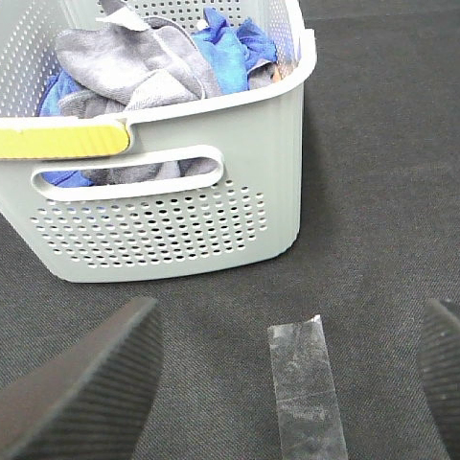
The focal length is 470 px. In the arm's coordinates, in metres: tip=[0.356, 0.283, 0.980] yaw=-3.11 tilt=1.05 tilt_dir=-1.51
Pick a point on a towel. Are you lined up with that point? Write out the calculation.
Towel: pixel (132, 62)
Spot straight below the gripper: below the picture
Error right in the picture ≈ -0.152 m
Error up in the picture ≈ 0.336 m
Picture right, in the arm's axes = (cos(yaw), sin(yaw)) = (cos(-3.11), sin(-3.11)) = (-1.000, -0.032)
Picture up, in the arm's axes = (-sin(yaw), cos(yaw)) = (0.032, -1.000)
Move = error right · picture right + error up · picture up = -0.152 · (-1.000, -0.032) + 0.336 · (0.032, -1.000) = (0.163, -0.331) m
New position = tip + move = (0.356, 0.283) + (0.163, -0.331) = (0.519, -0.048) m
Distance to move = √(0.163² + (-0.331)²) = 0.369 m
Lined up (within 0.02 m)? 0.369 ≥ 0.02, so no
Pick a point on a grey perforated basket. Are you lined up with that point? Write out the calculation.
Grey perforated basket: pixel (180, 220)
Spot straight below the gripper: below the picture
Error right in the picture ≈ -0.089 m
Error up in the picture ≈ 0.168 m
Picture right, in the arm's axes = (cos(yaw), sin(yaw)) = (cos(-3.11), sin(-3.11)) = (-1.000, -0.032)
Picture up, in the arm's axes = (-sin(yaw), cos(yaw)) = (0.032, -1.000)
Move = error right · picture right + error up · picture up = -0.089 · (-1.000, -0.032) + 0.168 · (0.032, -1.000) = (0.094, -0.165) m
New position = tip + move = (0.356, 0.283) + (0.094, -0.165) = (0.450, 0.118) m
Distance to move = √(0.094² + (-0.165)²) = 0.190 m
Lined up (within 0.02 m)? 0.190 ≥ 0.02, so no
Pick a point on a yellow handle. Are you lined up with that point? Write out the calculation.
Yellow handle: pixel (59, 141)
Spot straight below the gripper: below the picture
Error right in the picture ≈ -0.135 m
Error up in the picture ≈ 0.152 m
Picture right, in the arm's axes = (cos(yaw), sin(yaw)) = (cos(-3.11), sin(-3.11)) = (-1.000, -0.032)
Picture up, in the arm's axes = (-sin(yaw), cos(yaw)) = (0.032, -1.000)
Move = error right · picture right + error up · picture up = -0.135 · (-1.000, -0.032) + 0.152 · (0.032, -1.000) = (0.140, -0.148) m
New position = tip + move = (0.356, 0.283) + (0.140, -0.148) = (0.496, 0.135) m
Distance to move = √(0.140² + (-0.148)²) = 0.204 m
Lined up (within 0.02 m)? 0.204 ≥ 0.02, so no
